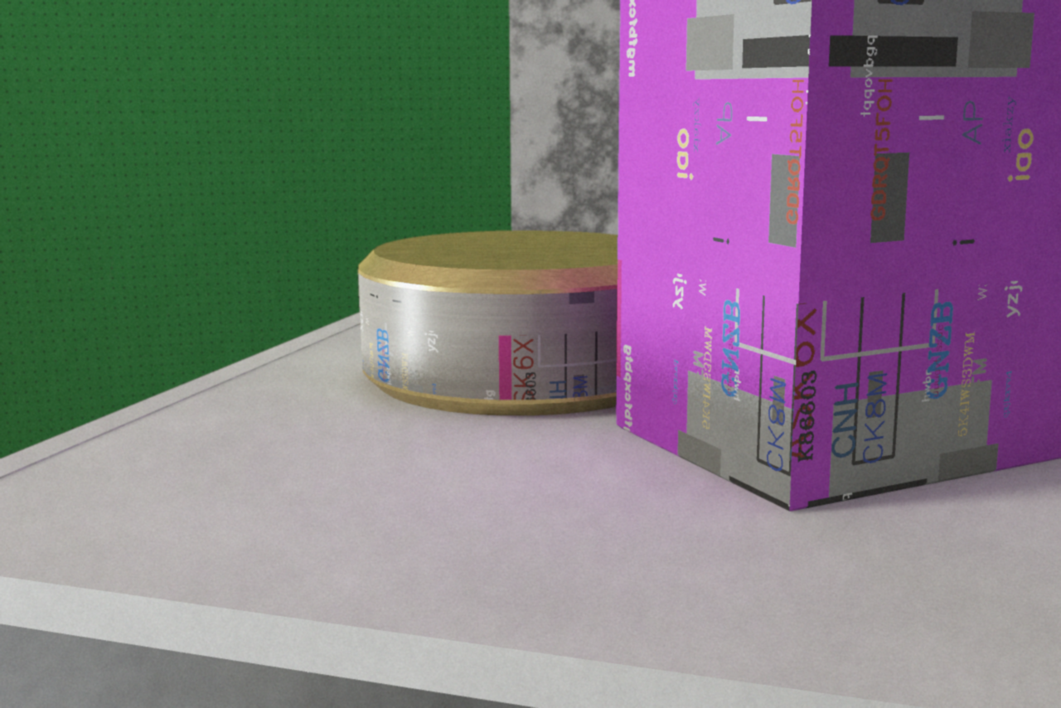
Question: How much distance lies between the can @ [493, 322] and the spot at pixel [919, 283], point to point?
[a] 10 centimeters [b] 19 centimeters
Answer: [a]

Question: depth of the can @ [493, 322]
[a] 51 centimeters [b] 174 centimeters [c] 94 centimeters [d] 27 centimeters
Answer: [d]

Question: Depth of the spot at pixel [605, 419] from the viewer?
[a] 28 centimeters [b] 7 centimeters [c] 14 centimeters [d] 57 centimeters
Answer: [a]

